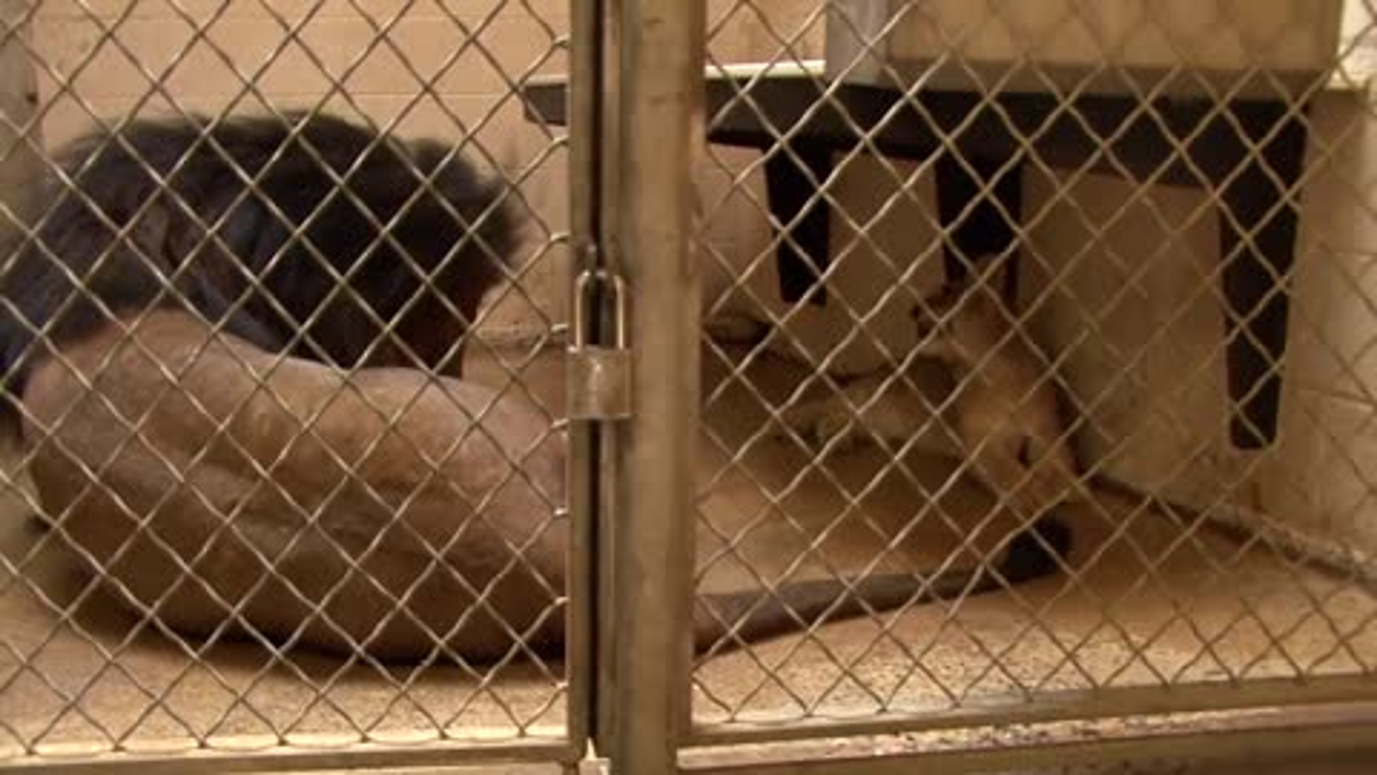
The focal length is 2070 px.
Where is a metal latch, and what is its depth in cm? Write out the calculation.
Position in the image: (598, 360)
Opposite edges: (598, 271), (601, 417)
Size in the image = sqrt((601 - 598)^2 + (417 - 271)^2) = 146 px
True size: about 9.5 cm
Depth = focal length * true size / size in the image = 2070 * 9.5 / 146 = 134.7 cm
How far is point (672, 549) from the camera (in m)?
1.367
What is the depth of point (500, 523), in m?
1.598
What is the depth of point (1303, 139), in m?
1.784
